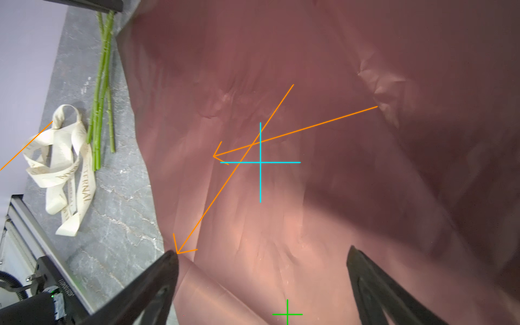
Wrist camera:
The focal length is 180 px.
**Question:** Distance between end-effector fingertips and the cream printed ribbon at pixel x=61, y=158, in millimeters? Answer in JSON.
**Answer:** {"estimate_mm": 409}

